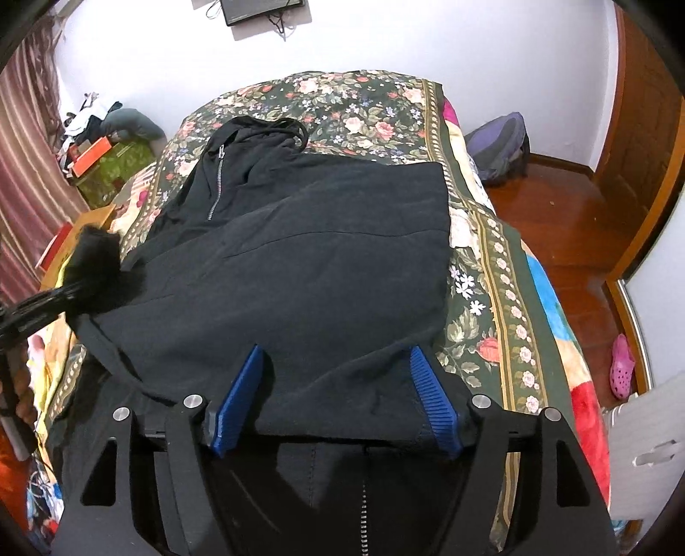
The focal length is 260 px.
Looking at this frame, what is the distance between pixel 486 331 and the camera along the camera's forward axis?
6.12 inches

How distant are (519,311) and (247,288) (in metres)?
0.198

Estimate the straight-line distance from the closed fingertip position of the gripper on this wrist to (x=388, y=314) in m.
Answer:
0.034

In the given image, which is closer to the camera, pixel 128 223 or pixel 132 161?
pixel 128 223

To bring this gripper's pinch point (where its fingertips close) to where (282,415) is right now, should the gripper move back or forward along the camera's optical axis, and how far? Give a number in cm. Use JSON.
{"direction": "back", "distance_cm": 2.9}

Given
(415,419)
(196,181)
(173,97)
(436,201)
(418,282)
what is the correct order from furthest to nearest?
(173,97)
(196,181)
(436,201)
(418,282)
(415,419)

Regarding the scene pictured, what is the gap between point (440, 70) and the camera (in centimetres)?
95.0

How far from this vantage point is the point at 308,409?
0.340ft

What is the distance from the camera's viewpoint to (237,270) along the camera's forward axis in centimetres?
16.9

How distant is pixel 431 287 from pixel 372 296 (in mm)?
35

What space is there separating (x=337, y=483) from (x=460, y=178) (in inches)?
19.14

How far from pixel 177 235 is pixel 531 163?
1.914 m

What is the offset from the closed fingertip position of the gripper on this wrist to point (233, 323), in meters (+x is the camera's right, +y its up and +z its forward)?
(-0.057, 0.014, 0.009)

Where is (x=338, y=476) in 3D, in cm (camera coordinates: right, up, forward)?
(0.2, -8.3, 9.1)

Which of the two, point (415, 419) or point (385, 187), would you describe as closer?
point (415, 419)

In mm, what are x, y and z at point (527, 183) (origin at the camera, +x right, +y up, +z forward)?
(1096, 563, 1124)

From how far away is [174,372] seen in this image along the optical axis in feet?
0.445

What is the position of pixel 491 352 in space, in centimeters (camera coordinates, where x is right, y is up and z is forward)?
(10.2, -4.5, 14.5)

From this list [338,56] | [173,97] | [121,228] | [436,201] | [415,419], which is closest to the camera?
[415,419]

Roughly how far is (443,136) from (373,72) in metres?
0.257

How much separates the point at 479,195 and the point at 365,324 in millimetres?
429

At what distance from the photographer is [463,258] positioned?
200 millimetres

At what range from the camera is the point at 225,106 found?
569 millimetres

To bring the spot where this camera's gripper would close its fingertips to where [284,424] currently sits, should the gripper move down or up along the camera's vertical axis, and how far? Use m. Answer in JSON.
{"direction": "down", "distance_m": 0.023}

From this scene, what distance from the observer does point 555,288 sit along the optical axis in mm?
750

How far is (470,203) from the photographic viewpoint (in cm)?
27.7

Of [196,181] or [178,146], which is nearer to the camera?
[196,181]
